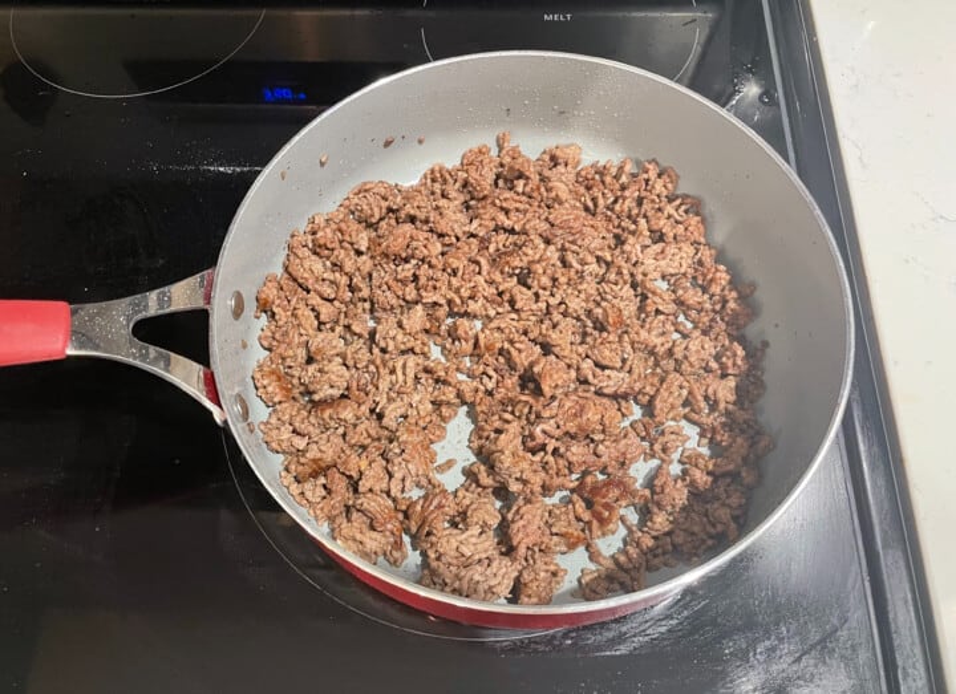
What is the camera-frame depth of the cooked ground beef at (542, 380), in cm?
43.1
